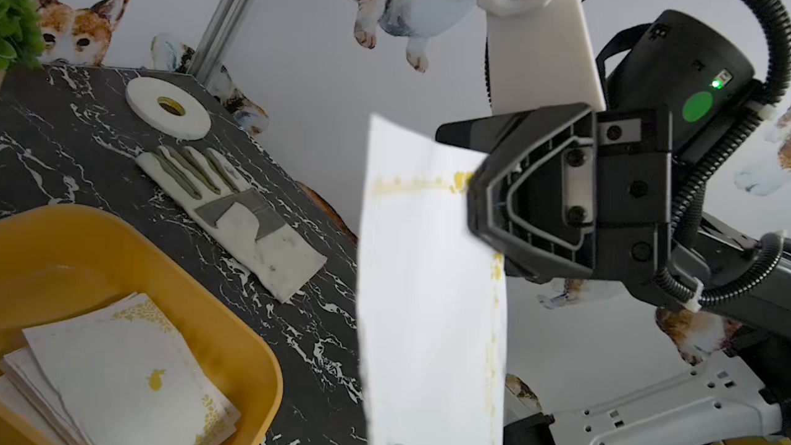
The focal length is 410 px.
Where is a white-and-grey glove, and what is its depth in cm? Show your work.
Position in the image: (197, 178)
Opposite edges: (165, 145), (305, 283)
Apparent size = sqrt((305 - 165)^2 + (283 - 145)^2) = 197 px
Actual size: about 25.4 cm
Distance = focal length * actual size / apparent size = 410 * 25.4 / 197 = 52.9 cm
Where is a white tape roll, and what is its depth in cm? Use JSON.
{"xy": [164, 103], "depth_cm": 63.4}
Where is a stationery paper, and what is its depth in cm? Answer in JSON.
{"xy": [415, 392], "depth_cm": 9.3}
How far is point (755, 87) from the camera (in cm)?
20.1
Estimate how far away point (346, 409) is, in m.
0.48
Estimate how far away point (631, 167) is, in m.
0.16
